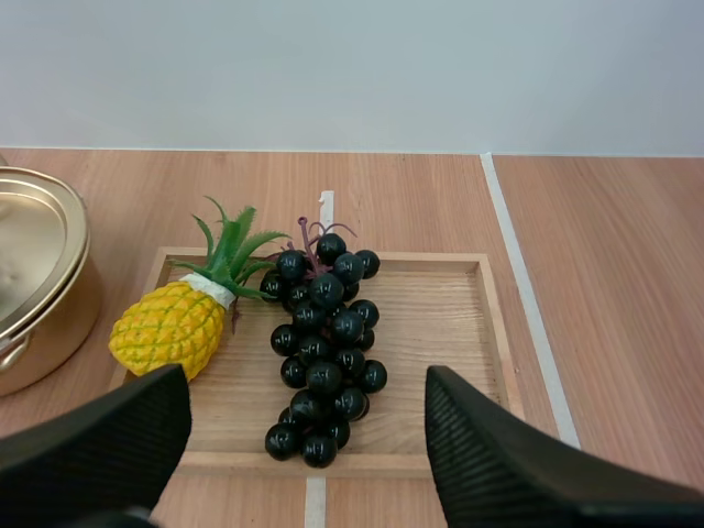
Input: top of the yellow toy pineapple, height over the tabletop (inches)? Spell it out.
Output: three inches
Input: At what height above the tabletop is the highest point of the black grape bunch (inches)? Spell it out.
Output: three inches
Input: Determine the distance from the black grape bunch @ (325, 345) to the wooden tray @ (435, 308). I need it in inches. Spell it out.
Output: four inches
